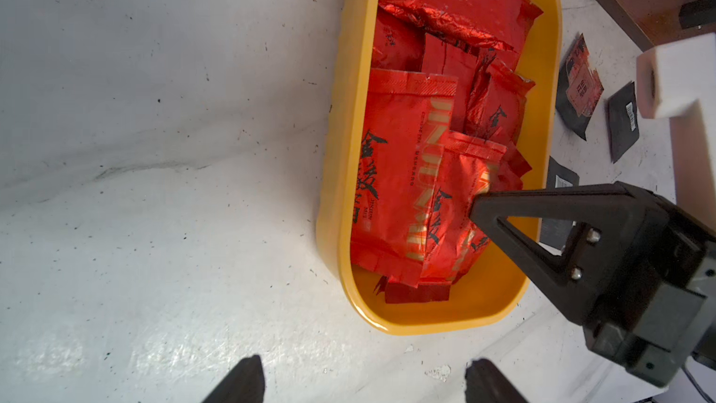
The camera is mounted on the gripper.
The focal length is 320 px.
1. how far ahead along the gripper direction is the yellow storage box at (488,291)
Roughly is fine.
roughly 12 centimeters
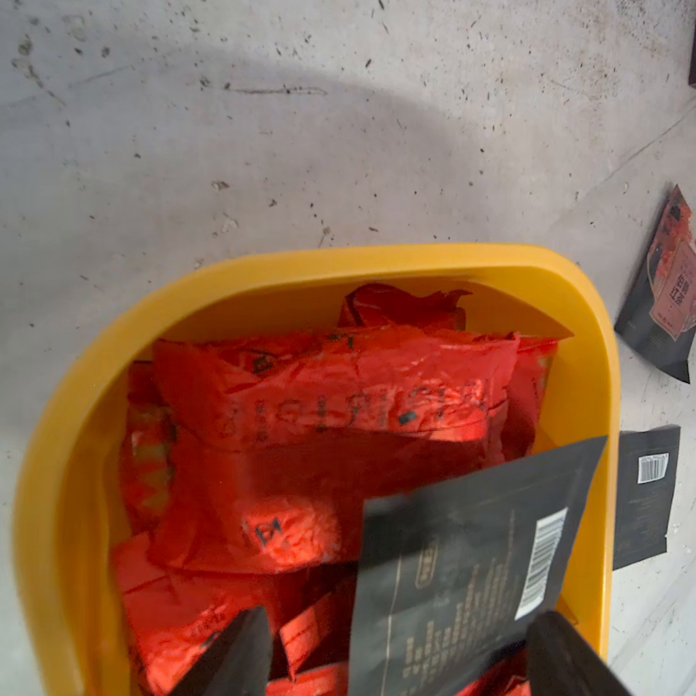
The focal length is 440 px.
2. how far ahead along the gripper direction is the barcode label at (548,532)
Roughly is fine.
roughly 4 centimeters
